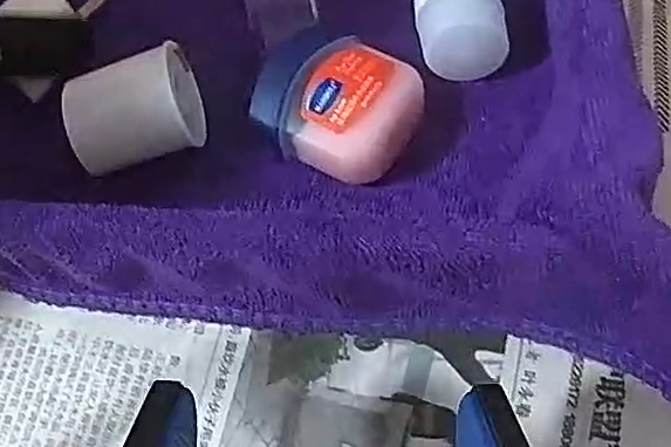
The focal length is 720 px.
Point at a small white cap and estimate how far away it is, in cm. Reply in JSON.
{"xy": [459, 5], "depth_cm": 17.1}
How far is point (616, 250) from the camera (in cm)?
12.0
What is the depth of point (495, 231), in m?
0.129
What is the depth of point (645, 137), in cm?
13.1
